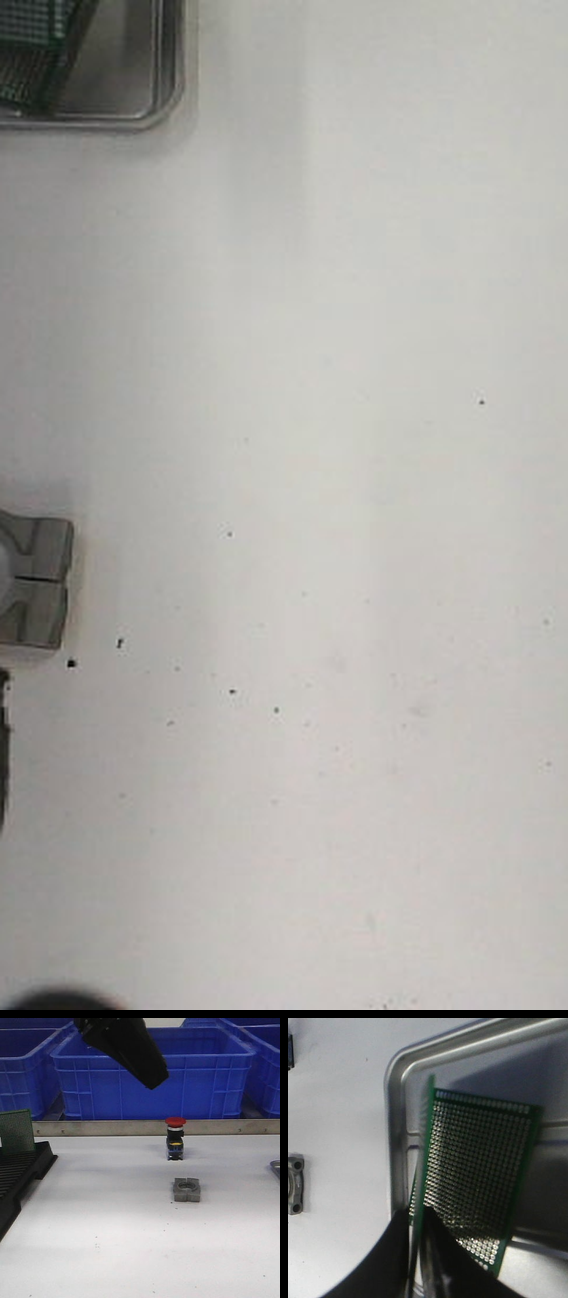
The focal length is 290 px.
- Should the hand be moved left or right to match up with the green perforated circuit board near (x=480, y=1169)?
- Right.
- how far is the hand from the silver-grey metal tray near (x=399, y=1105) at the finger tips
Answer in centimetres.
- 8.4 centimetres.
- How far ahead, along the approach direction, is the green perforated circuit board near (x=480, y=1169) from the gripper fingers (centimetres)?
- 2.9 centimetres.
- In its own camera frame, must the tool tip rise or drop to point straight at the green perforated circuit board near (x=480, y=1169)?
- Up.
